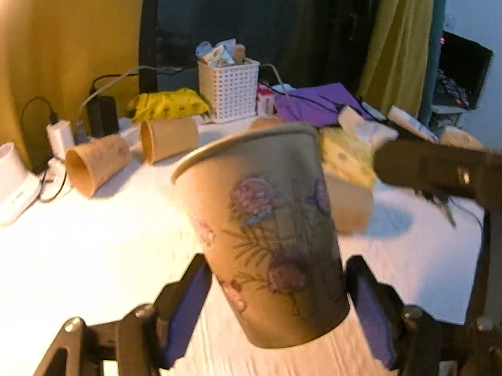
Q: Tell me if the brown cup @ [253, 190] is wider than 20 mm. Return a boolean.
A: true
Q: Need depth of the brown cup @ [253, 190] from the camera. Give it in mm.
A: approx. 89 mm
